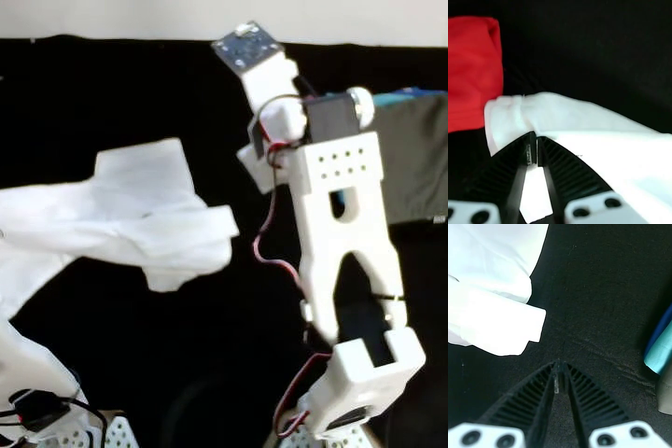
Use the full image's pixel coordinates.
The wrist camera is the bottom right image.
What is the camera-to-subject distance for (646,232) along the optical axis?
26.1 cm

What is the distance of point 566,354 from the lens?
0.274 meters

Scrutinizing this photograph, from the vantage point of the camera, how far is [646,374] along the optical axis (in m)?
0.282

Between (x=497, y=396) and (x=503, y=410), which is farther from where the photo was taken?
(x=497, y=396)

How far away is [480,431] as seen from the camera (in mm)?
77

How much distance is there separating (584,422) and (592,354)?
0.195m

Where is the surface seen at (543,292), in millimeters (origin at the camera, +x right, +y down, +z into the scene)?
(-20, -54, 265)

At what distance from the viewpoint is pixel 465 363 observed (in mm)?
271

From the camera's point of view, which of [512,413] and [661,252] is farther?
[661,252]

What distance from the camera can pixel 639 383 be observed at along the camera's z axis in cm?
28.3

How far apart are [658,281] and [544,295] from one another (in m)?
0.149

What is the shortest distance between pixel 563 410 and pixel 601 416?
0.206m

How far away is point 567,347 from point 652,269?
5.95 inches

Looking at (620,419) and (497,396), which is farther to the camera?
(497,396)

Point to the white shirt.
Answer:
(484,289)

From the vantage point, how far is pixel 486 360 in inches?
10.70

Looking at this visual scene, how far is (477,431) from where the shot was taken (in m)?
0.077

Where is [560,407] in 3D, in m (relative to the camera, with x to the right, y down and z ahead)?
(0.001, 0.095, 0.281)
